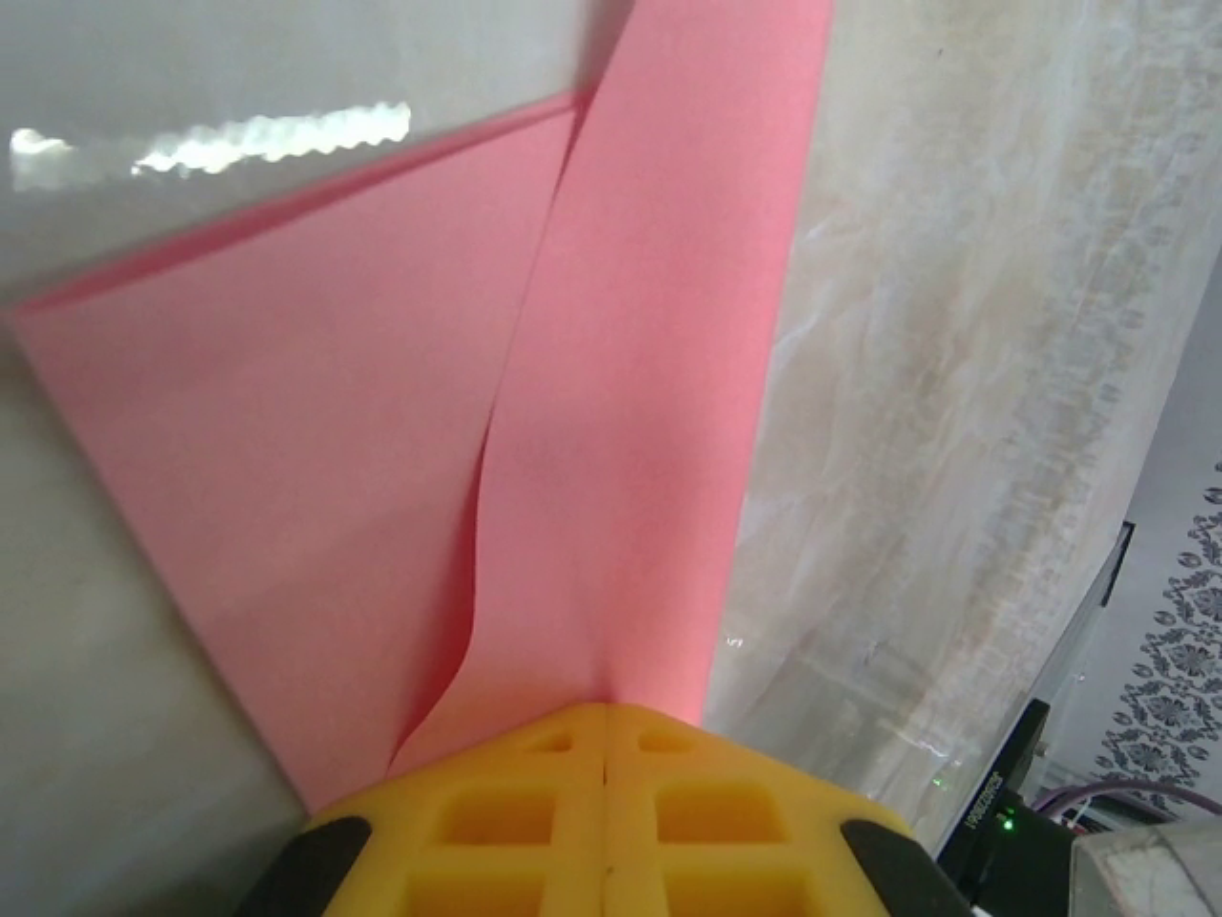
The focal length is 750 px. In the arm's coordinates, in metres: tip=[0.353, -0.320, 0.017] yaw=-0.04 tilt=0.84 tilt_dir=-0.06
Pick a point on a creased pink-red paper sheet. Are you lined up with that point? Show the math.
Creased pink-red paper sheet: pixel (413, 419)
Where the gripper would land if lowered vertically: (593, 731)
Gap right in the image ≈ -0.021 m
Gap up in the image ≈ 0.049 m
Image right, in the arm's axes = (cos(yaw), sin(yaw)) = (cos(-0.04), sin(-0.04)) = (0.999, -0.040)
Image up, in the arm's axes = (-sin(yaw), cos(yaw)) = (0.040, 0.999)
Move = gap right × image right + gap up × image up = -0.021 × (0.999, -0.040) + 0.049 × (0.040, 0.999) = (-0.019, 0.050) m
Goal = tip + move = (0.353, -0.320) + (-0.019, 0.050) = (0.334, -0.270) m
Length of the move = √((-0.019)² + 0.050²) = 0.053 m
Lined up (within 0.02 m)? 0.053 ≥ 0.02, so no
